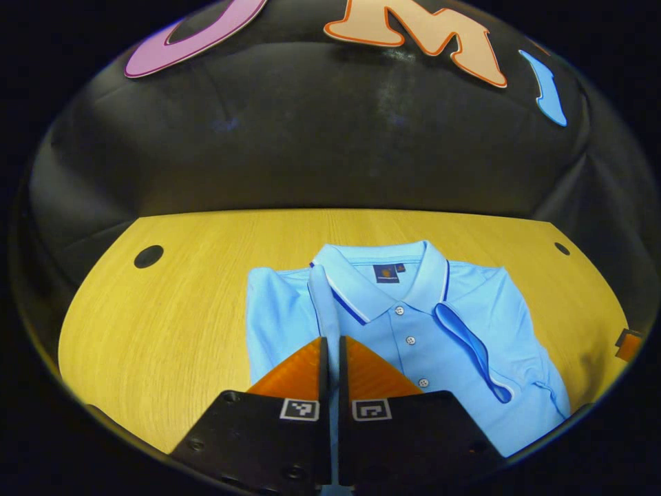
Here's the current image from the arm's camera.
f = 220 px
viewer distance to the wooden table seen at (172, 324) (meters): 0.159
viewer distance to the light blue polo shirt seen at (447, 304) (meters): 0.173
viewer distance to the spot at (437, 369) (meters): 0.135
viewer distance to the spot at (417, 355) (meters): 0.147
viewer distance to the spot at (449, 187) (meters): 0.326
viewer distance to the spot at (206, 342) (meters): 0.152
